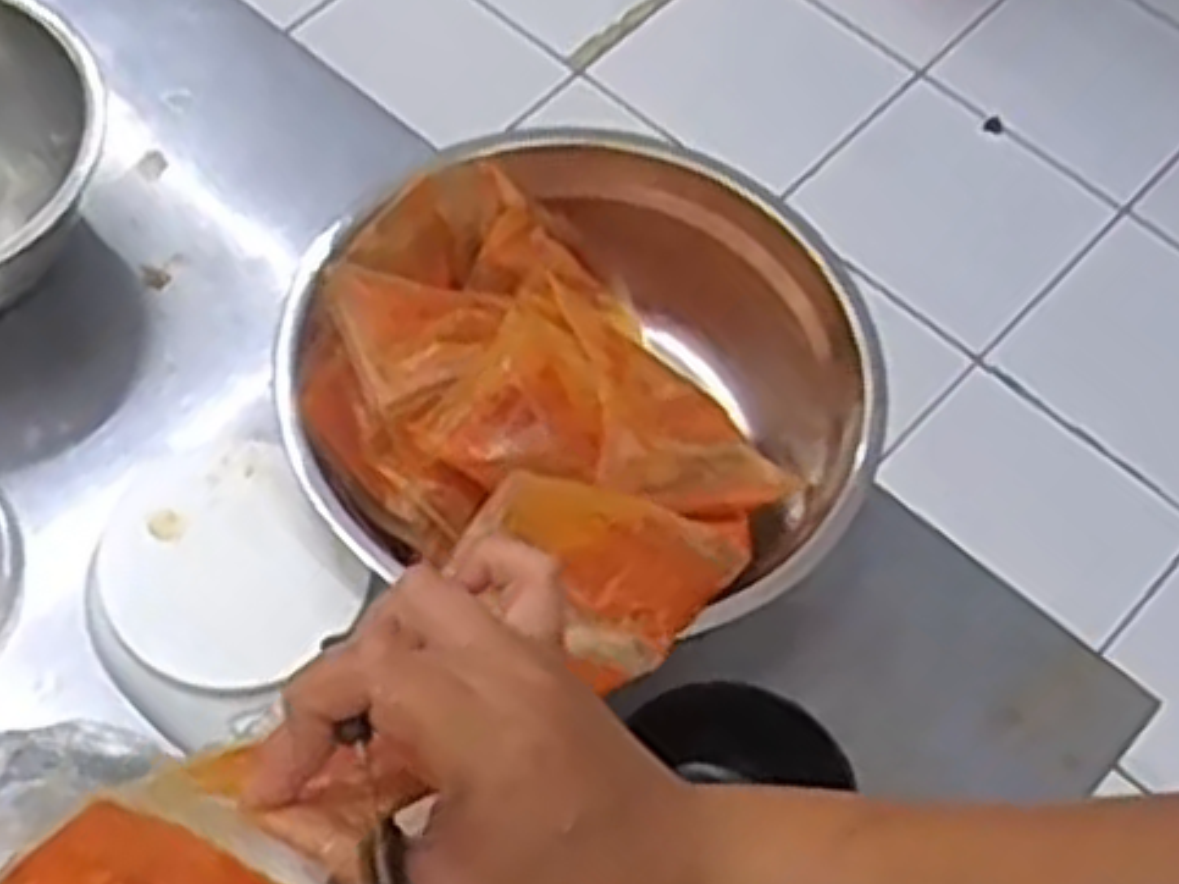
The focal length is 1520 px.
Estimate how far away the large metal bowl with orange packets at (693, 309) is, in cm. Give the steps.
Edge pixels: (272, 394), (889, 394)
Real span: about 25.4 cm
Apparent span = 889 - 272 = 617 px
Distance = focal length * real span / apparent span = 1520 * 25.4 / 617 = 62.6 cm
